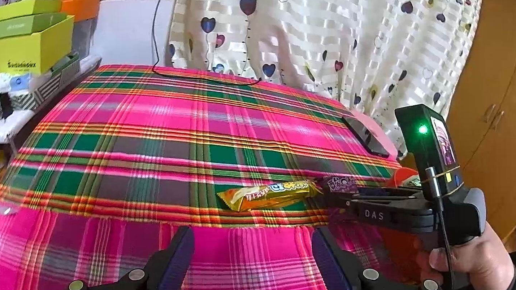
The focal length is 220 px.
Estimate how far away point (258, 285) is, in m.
0.178
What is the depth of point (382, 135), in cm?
75.7
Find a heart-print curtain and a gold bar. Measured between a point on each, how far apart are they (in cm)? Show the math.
Heart-print curtain: at (325, 21), depth ≈ 56.8 cm
Gold bar: at (271, 194), depth ≈ 23.8 cm
Gap across the image ≈ 55.9 cm
Depth gap = 56.8 - 23.8 = 33.0 cm
Total distance = √(gap across the image² + depth gap²) = √(55.9² + 33.0²) = 64.9 cm
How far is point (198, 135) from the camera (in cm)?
31.8
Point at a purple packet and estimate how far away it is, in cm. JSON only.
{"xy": [339, 183], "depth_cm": 27.7}
